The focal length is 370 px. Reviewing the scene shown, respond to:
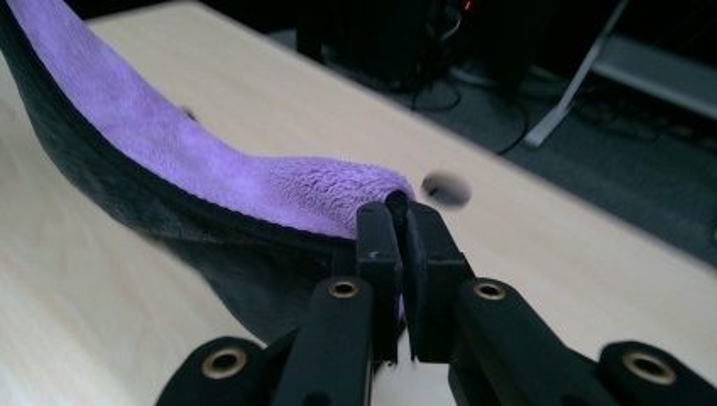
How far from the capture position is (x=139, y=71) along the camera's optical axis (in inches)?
18.08

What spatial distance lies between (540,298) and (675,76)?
70.52 inches

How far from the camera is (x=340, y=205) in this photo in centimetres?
13.2

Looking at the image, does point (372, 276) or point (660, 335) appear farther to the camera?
point (660, 335)

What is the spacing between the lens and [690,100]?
4.970 feet

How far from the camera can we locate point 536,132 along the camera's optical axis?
1670mm

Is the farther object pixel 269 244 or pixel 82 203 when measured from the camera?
pixel 82 203

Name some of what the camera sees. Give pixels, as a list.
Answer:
- cloth (169, 159)

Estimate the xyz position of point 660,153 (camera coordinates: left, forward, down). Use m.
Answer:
(-1.420, 1.704, -0.239)

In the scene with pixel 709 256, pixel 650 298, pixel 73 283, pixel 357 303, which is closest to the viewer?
pixel 357 303

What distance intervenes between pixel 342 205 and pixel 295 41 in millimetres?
1654

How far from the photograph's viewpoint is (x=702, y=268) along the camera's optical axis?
333 mm

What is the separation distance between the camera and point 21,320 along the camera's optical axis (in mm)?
244

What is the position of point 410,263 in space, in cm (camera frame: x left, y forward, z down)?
(-1.2, 8.5, 1.4)

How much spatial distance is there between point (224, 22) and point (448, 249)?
62.4 centimetres

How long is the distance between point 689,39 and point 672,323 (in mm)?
1800

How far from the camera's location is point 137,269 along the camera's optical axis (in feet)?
0.907

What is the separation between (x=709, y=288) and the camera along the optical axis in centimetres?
31.8
